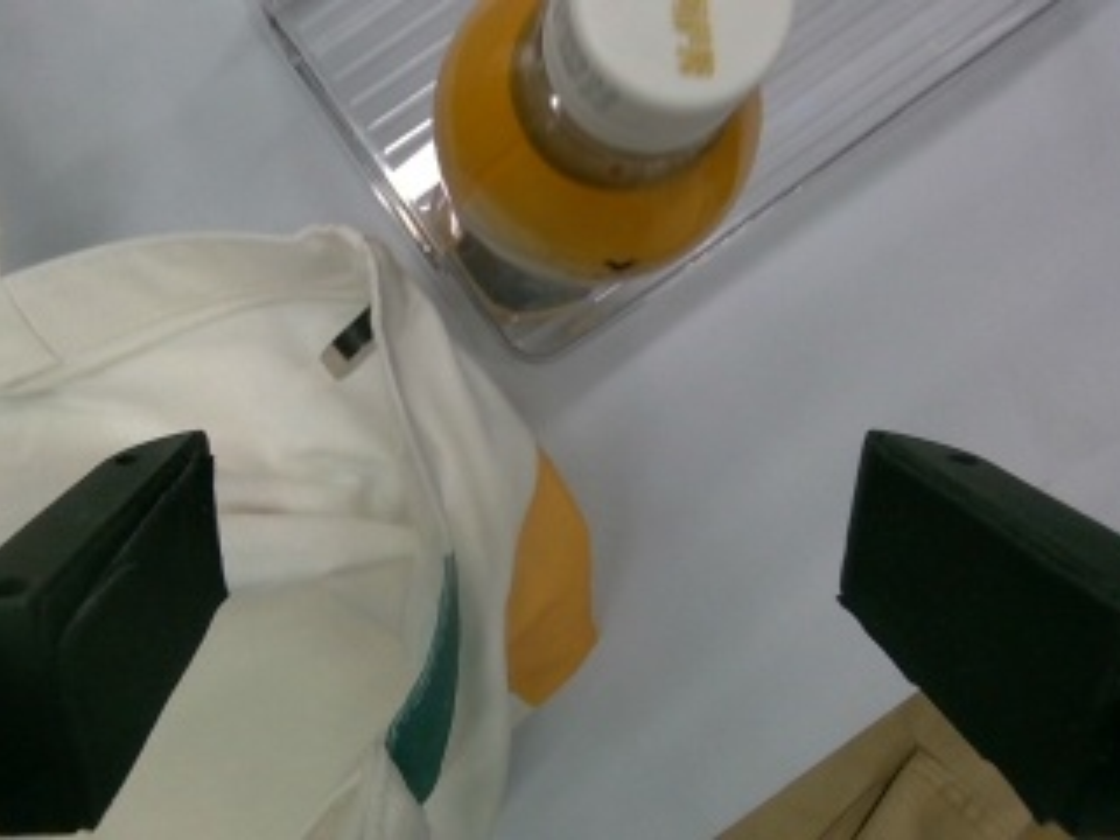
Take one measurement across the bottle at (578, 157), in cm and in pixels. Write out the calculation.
Actual size ~ 5.4 cm
Opposite edges: (439, 157), (754, 157)
Size in pixels = 754 - 439 = 315 px
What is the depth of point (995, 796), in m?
0.334
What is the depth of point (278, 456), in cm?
20.2
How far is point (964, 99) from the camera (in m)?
0.270
